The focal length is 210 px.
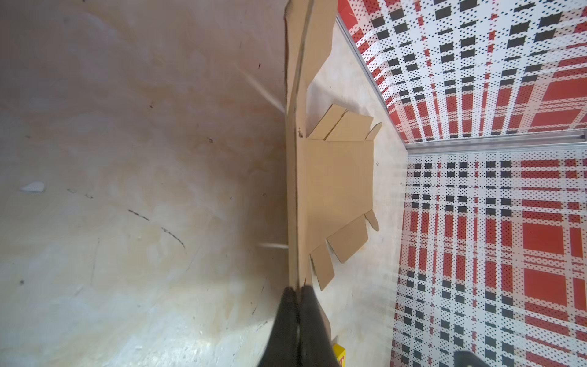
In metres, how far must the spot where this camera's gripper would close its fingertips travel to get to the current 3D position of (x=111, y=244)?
0.123

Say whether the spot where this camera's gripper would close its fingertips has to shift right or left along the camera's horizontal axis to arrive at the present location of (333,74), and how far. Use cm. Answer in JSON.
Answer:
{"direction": "right", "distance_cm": 5.9}

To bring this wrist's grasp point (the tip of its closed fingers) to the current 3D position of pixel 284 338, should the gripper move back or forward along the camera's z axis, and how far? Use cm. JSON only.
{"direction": "back", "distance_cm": 3.0}

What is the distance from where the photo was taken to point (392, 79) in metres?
0.532

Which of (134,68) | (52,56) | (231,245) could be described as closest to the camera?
(52,56)

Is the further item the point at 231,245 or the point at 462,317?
the point at 462,317

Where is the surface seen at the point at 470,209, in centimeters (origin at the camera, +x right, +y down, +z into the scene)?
(55.9, 8.5, 67.1)

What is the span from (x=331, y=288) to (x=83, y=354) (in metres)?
0.295

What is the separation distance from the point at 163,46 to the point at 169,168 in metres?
0.083

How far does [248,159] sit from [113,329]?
0.150m

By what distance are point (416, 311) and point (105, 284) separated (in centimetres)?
84.1

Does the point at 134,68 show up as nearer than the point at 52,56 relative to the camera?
No

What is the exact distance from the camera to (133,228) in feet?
0.454

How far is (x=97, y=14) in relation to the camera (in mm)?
123

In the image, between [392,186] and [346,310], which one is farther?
[392,186]

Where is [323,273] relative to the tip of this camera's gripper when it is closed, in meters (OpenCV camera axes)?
(0.038, 0.076, 0.209)

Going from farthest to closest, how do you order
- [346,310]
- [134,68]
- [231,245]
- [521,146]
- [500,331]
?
[521,146], [500,331], [346,310], [231,245], [134,68]

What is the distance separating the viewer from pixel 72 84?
0.116 metres

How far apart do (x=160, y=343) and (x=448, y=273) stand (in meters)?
0.798

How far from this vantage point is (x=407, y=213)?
0.777 m

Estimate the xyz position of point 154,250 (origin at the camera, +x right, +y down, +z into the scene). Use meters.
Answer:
(-0.103, 0.047, 0.148)

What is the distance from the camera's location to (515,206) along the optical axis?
23.96 inches

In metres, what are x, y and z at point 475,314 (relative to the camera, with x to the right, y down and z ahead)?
(0.521, 0.366, 0.606)

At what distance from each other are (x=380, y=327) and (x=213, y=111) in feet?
2.076

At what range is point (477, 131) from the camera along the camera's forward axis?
646mm

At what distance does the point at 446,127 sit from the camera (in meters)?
0.664

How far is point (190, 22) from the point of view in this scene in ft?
0.536
